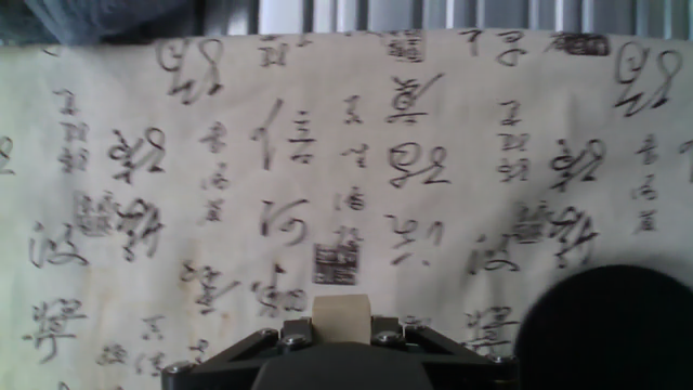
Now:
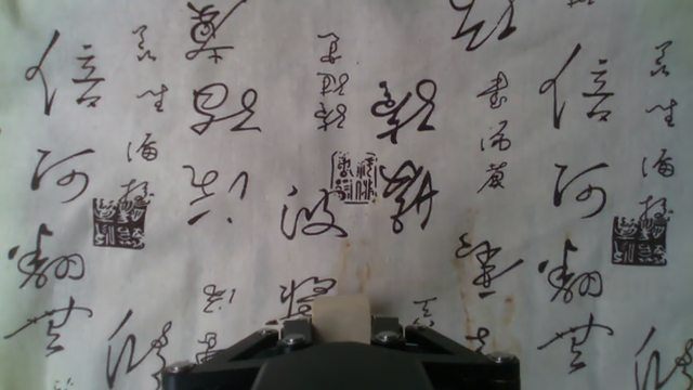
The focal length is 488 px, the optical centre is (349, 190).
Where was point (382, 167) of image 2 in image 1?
[117, 204]
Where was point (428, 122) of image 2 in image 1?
[158, 165]
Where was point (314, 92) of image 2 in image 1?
[57, 139]
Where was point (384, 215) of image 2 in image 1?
[118, 245]
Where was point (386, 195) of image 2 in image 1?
[119, 229]
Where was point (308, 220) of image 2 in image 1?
[53, 251]
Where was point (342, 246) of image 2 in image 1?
[85, 273]
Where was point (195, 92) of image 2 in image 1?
out of view
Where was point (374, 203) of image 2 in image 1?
[110, 235]
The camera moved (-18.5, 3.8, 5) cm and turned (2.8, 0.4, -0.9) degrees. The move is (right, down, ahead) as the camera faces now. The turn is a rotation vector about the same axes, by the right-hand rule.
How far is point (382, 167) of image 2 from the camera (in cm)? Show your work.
In image 1: (117, 204)
Lens distortion: small
Without the rotation = (117, 204) rotated by (-2.8, -0.4, 0.9) degrees = (112, 224)
Parallax in x = 112 − 382 = -270 px
Pixels from centre = 112 − 349 = -237 px
Depth = (focal length × move right − pixels from centre × move ahead) ÷ parallax = (488 × (-18.5) − (-237) × 5) ÷ (-270) = (-9028 − (-1185)) ÷ (-270) = -7843 ÷ (-270) = 29.0 cm
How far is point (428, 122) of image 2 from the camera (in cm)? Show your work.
In image 1: (158, 165)
Lens distortion: small
Without the rotation = (158, 165) rotated by (-2.8, -0.4, 0.9) degrees = (155, 186)
Parallax in x = 155 − 428 = -273 px
Pixels from centre = 155 − 349 = -194 px
Depth = (focal length × move right − pixels from centre × move ahead) ÷ parallax = (488 × (-18.5) − (-194) × 5) ÷ (-273) = (-9028 − (-970)) ÷ (-273) = -8058 ÷ (-273) = 29.5 cm
